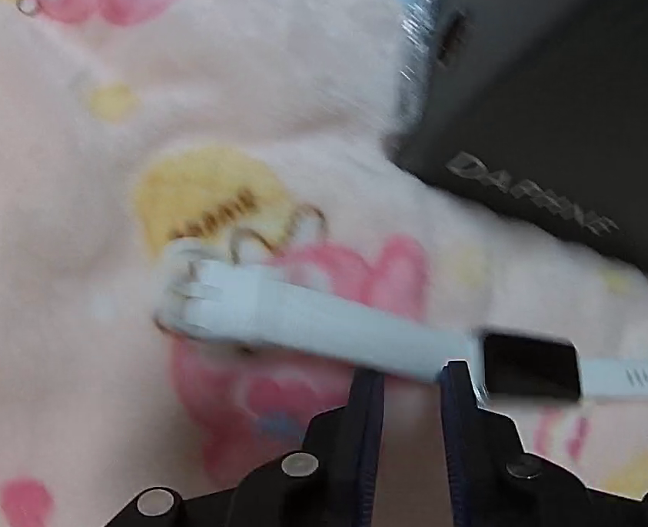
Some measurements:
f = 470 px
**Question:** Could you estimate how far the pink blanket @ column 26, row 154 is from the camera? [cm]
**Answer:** 11.1 cm

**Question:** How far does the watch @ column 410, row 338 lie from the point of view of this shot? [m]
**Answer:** 0.131 m

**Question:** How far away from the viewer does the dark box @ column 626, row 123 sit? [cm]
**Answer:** 10.1 cm

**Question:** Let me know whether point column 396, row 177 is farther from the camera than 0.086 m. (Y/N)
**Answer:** Y

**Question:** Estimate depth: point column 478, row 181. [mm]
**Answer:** 151 mm

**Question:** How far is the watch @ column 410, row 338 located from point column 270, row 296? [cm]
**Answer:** 4.1 cm

